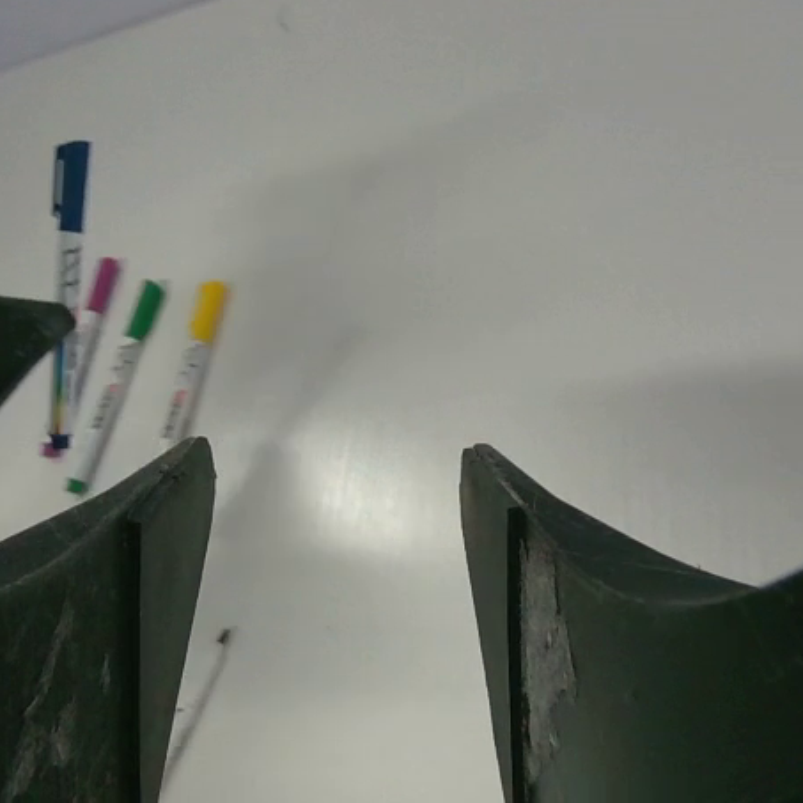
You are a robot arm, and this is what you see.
Input: Would a small move of the gripper to the camera's right take it farther from the yellow pen at column 211, row 293?
Output: Yes
Input: If the gripper is at the image centre, which way, right or left, must it move in the image to reach the yellow pen at column 211, row 293?
Output: Left
